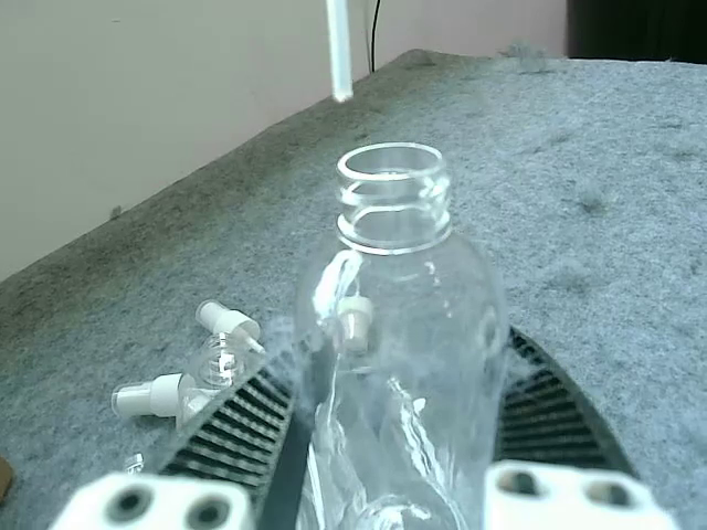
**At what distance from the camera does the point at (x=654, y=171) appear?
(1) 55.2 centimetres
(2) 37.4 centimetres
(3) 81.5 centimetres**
(2)

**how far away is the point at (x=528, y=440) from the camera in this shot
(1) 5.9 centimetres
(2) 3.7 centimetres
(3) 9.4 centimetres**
(3)

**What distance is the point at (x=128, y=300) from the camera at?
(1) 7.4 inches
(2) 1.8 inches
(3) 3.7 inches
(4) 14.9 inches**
(4)

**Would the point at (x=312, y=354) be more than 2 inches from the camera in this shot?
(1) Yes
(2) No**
(1)

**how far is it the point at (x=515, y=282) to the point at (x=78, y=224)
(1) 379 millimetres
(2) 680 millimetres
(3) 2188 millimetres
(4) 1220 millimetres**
(1)

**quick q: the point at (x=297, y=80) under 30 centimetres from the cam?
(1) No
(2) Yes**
(1)

